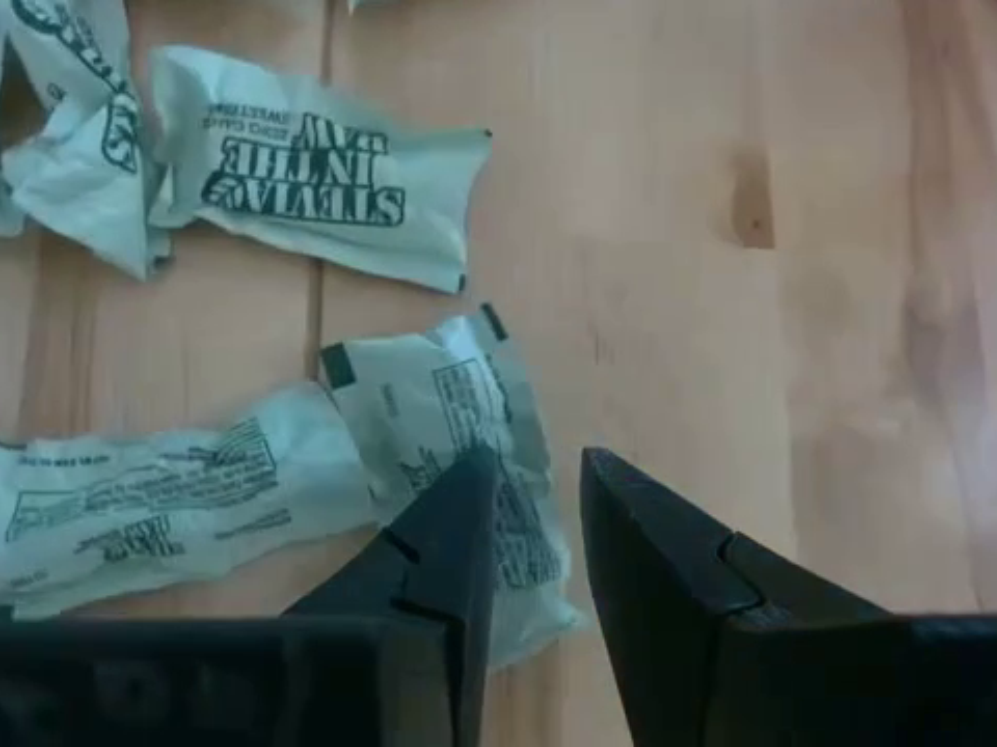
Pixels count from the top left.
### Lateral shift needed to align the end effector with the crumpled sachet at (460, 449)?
left 1.5 centimeters

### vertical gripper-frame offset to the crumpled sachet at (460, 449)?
up 0.6 centimeters

